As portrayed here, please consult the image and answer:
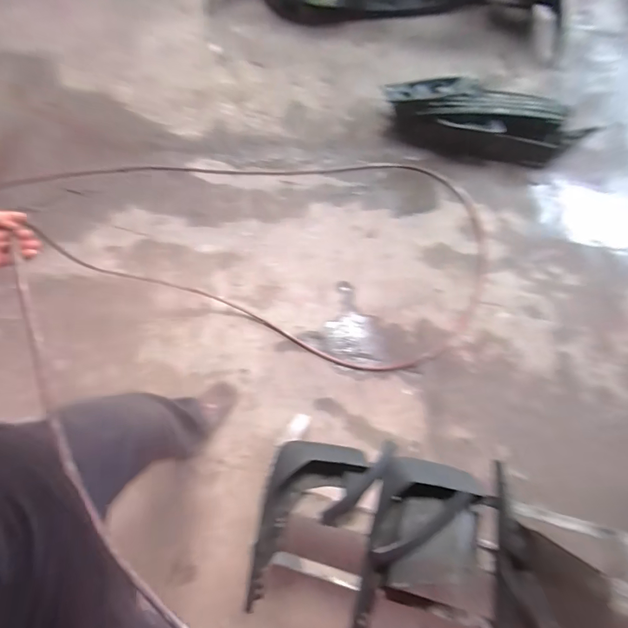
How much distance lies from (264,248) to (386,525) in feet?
3.526

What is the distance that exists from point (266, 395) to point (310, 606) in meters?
0.607

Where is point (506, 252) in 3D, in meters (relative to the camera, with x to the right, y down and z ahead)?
(0.758, -0.242, 1.455)

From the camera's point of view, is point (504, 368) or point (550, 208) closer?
point (504, 368)

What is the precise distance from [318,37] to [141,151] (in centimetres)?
102.9

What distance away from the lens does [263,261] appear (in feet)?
4.889

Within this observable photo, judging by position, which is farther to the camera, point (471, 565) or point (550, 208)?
point (550, 208)

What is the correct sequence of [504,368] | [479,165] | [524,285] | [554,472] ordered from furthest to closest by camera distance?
[479,165]
[524,285]
[504,368]
[554,472]

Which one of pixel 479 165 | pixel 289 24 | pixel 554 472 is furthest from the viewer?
pixel 289 24

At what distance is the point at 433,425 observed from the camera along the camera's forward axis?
1223mm

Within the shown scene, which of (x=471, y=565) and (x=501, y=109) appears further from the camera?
(x=501, y=109)

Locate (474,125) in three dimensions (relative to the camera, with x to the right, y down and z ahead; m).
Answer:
(0.655, -0.767, 1.502)

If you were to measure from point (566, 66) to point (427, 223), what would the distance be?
1055 mm

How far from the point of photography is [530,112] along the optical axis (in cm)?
150.1

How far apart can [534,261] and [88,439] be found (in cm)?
153.4

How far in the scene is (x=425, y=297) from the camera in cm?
139.1

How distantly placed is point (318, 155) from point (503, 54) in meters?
1.009

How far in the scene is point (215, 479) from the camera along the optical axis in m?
1.190

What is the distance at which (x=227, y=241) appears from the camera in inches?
60.13

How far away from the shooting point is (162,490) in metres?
1.167

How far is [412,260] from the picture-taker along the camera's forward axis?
4.744 feet

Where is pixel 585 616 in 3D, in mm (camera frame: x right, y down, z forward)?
(513, 572, 696)

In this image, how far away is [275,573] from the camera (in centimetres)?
106.6
